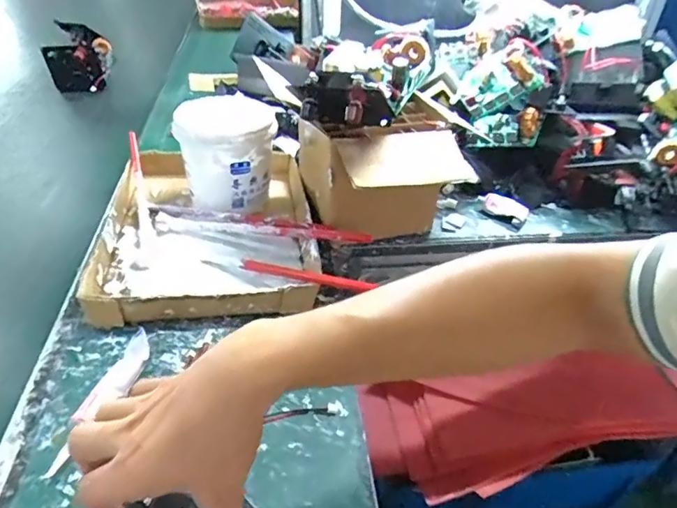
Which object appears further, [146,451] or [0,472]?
[0,472]

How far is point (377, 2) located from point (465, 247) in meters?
0.73

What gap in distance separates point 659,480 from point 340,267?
0.93 metres

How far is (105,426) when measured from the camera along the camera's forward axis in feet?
0.98

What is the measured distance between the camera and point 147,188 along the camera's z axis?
0.69 m

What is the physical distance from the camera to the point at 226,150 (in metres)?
0.60

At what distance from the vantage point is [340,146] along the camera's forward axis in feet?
1.72

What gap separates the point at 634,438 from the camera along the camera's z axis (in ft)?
2.84

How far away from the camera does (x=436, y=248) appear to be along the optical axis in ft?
2.09

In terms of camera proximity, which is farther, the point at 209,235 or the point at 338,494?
the point at 209,235

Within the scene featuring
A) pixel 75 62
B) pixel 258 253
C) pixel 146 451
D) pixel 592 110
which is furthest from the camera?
pixel 75 62

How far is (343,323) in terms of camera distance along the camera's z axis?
0.931ft

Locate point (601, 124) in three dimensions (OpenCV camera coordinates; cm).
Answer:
(39.8, -19.5, 75.7)

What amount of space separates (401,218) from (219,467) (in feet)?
1.37

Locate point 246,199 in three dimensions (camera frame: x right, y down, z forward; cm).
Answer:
(-11.9, -7.0, 65.1)

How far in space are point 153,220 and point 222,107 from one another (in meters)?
0.17

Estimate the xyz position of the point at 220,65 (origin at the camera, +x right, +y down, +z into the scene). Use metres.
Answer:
(-0.284, -0.454, 1.207)

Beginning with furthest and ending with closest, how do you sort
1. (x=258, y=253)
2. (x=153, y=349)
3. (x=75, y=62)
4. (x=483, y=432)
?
(x=75, y=62) > (x=483, y=432) > (x=258, y=253) > (x=153, y=349)

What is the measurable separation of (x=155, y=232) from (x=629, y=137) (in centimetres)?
68.9

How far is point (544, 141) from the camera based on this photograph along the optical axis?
722mm

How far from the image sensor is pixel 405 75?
2.107 feet

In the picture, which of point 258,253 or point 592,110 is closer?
point 258,253

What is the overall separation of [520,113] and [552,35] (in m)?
0.23
